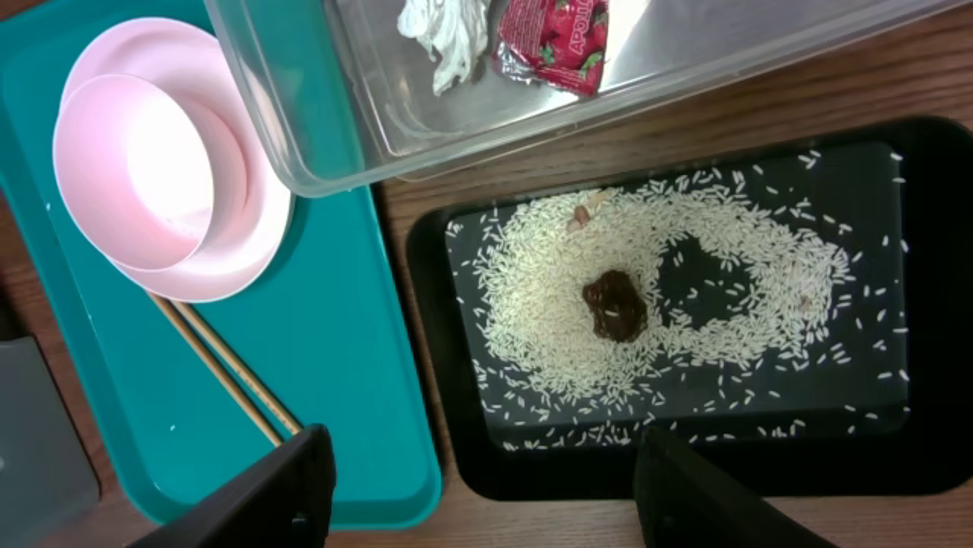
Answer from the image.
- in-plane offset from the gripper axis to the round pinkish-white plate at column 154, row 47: 21.7 cm left, 7.2 cm up
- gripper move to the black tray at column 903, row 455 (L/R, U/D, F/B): 23.4 cm right, 13.5 cm down, 13.5 cm forward
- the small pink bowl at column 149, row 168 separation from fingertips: 36.3 cm
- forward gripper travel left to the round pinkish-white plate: 28.0 cm
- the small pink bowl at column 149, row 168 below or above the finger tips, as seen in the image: above
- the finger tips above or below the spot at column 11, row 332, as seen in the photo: below
